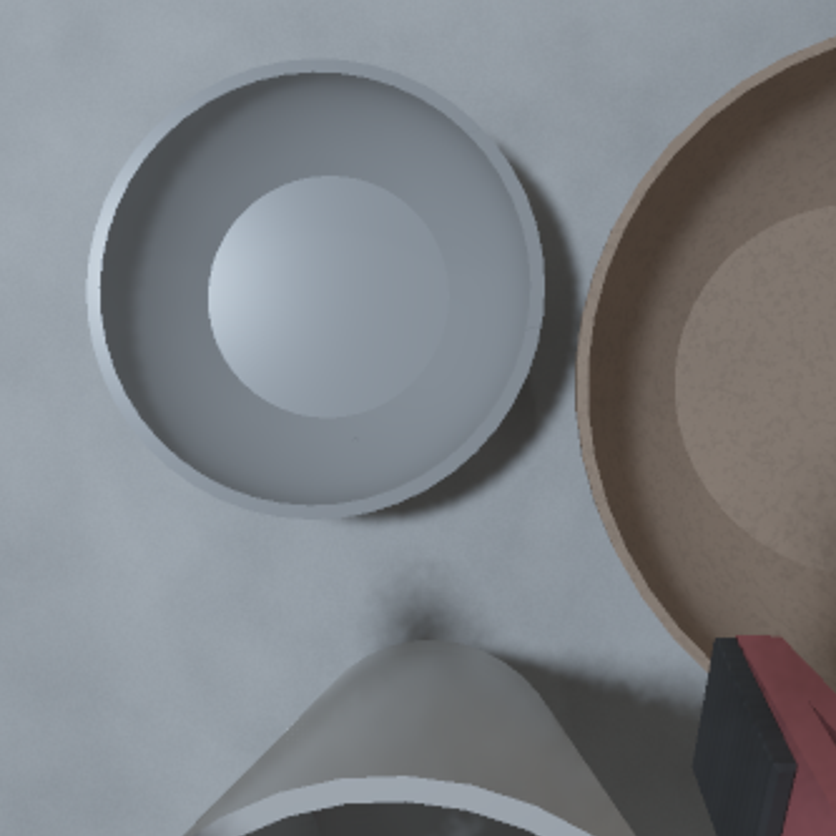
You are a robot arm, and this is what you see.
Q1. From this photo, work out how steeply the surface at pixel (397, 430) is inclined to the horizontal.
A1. approximately 43°

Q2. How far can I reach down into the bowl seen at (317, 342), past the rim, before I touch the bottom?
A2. approximately 2.5 cm

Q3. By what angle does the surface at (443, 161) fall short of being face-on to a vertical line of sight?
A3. approximately 52°

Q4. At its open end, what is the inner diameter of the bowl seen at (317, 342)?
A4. approximately 9.4 cm

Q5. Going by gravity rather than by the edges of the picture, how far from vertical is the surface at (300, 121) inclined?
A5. approximately 40°

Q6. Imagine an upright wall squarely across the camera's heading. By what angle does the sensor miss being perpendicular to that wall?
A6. approximately 4°

